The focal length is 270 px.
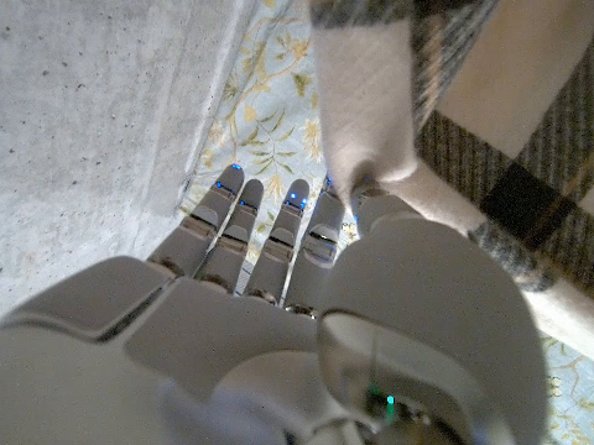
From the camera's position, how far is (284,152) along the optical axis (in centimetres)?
78.3

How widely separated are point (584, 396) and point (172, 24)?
1321 millimetres

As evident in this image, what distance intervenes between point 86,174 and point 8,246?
171mm

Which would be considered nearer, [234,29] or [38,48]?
[38,48]

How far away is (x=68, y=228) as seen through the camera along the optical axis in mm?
558

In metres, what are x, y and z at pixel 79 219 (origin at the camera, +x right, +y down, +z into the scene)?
(-0.481, -0.006, 0.578)

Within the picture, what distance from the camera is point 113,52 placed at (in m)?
0.445

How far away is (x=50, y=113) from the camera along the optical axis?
400 millimetres

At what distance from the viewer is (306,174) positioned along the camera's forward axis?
0.786m

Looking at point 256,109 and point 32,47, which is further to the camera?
point 256,109

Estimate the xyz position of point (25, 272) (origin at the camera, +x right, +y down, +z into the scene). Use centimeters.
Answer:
(-54.5, 9.3, 51.4)

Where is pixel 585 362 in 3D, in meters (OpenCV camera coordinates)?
(0.750, 0.340, 0.759)

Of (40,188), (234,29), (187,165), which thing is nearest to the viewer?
(40,188)

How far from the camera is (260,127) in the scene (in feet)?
2.549

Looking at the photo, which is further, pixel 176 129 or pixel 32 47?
pixel 176 129

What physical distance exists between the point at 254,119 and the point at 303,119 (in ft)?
0.472

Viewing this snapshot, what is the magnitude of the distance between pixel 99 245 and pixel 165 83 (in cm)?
42.2

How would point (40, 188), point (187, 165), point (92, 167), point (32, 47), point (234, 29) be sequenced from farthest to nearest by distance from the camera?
point (187, 165)
point (234, 29)
point (92, 167)
point (40, 188)
point (32, 47)

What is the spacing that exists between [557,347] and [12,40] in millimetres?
1233

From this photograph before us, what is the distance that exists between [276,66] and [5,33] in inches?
20.40

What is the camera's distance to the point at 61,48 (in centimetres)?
36.9

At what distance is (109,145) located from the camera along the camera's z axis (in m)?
0.543

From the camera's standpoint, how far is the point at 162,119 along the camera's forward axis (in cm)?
65.5
